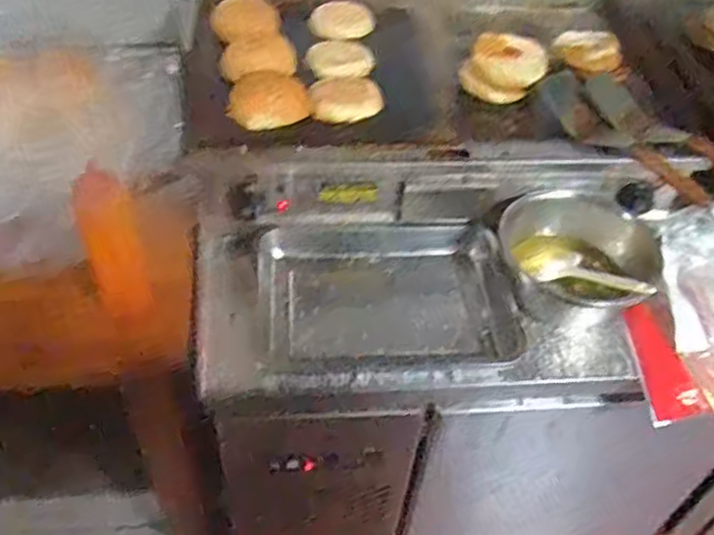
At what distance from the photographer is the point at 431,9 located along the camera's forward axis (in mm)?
1198

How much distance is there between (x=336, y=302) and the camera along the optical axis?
1024mm

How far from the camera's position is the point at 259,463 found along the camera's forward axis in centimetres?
113.3

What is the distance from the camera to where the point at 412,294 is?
1025mm

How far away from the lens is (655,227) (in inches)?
40.31

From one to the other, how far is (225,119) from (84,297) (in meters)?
0.341

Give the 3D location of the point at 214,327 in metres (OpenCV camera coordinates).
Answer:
(-0.188, 0.079, 0.939)

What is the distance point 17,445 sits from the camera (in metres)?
1.610

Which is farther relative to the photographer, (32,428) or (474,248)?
(32,428)

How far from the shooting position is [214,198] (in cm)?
100.7

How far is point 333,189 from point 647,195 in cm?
46.4

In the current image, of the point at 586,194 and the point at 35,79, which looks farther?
the point at 35,79

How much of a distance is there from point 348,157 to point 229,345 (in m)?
0.302

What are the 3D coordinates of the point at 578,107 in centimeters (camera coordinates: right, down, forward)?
(31.7, -23.0, 103.2)

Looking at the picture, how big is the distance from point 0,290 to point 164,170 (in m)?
0.309

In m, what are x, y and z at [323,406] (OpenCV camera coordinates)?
(-0.045, 0.183, 0.943)

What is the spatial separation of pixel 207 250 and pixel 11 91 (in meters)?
0.473

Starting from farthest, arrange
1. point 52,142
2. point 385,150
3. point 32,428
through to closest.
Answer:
1. point 32,428
2. point 52,142
3. point 385,150

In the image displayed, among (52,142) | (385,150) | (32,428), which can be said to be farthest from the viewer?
(32,428)

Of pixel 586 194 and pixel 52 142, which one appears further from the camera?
pixel 52 142

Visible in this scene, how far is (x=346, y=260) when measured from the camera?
1.039m

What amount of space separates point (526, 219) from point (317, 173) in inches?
11.92

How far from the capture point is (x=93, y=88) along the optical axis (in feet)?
4.081
